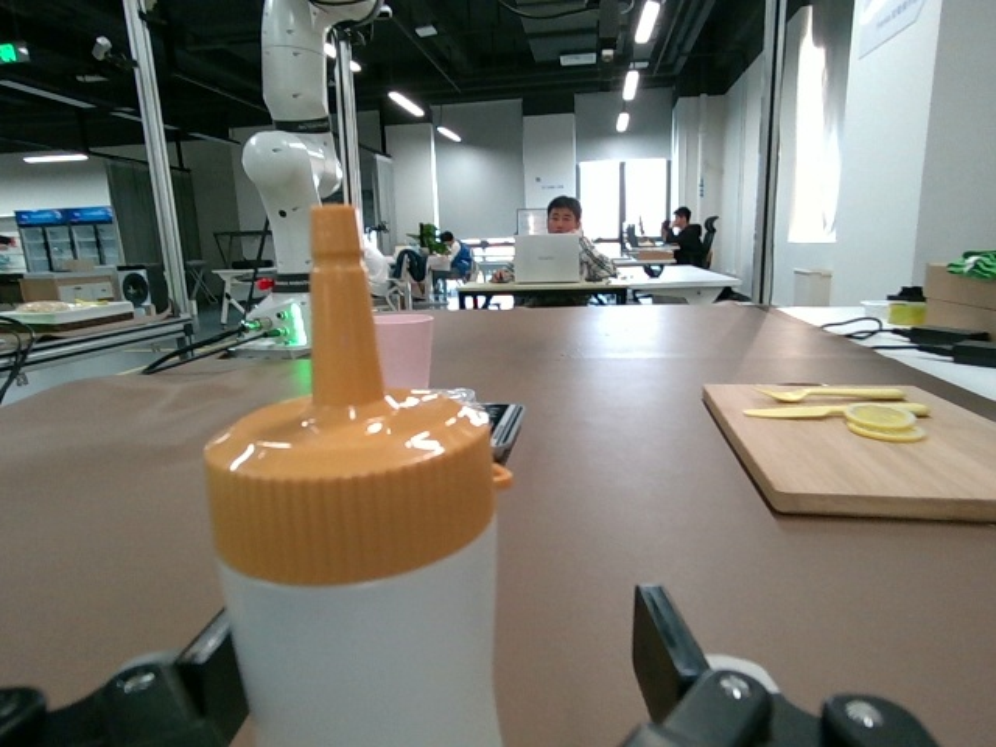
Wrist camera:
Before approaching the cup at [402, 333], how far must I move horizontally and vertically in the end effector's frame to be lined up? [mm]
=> 78 mm to the left, 53 mm up
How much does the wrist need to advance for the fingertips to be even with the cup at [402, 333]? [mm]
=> 404 mm
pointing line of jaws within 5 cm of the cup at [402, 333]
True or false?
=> false
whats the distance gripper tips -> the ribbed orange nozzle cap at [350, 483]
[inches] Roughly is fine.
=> 3 in
